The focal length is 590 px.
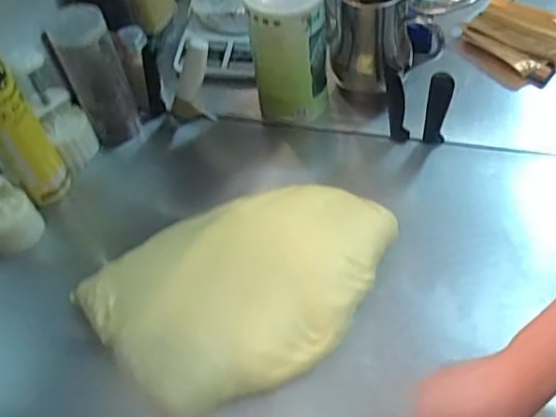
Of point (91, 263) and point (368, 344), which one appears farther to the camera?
point (91, 263)

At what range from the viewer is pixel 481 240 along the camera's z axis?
0.708m

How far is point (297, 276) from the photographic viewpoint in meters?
0.650

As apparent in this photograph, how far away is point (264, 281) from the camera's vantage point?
645 millimetres

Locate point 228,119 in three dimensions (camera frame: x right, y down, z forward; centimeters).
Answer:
(-7.0, -12.9, 85.6)

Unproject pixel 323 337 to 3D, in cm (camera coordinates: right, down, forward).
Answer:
(5.0, 13.9, 63.9)

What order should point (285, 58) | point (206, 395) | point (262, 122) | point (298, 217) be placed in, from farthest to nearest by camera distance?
point (262, 122) > point (285, 58) > point (298, 217) > point (206, 395)

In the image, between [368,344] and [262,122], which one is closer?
[368,344]

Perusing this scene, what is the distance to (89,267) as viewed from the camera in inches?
35.10

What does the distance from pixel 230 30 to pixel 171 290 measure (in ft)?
1.438

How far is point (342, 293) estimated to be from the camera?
0.657 metres

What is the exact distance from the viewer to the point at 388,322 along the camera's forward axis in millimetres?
657

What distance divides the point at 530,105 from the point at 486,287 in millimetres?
319

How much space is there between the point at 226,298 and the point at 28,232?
0.910ft

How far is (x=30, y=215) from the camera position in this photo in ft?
2.449

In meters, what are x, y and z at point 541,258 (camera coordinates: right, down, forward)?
(0.318, 0.060, 0.685)

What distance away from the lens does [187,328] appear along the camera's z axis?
0.621 m

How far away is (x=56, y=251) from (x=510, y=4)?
781 millimetres

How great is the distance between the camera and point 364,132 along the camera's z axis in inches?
33.08

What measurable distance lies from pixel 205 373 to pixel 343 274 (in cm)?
18.2

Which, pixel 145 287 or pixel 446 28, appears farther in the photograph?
pixel 446 28

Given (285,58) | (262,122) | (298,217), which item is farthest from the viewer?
(262,122)

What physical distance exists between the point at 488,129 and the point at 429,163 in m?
0.105
